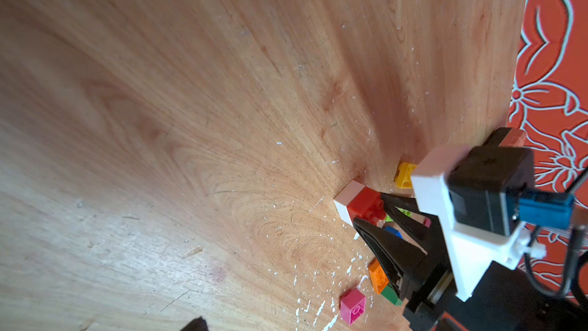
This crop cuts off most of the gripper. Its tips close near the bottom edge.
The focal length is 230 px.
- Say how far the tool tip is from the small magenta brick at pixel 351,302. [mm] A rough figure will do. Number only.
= 241
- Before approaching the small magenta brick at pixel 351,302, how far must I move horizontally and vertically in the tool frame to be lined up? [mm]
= right 44 and down 174
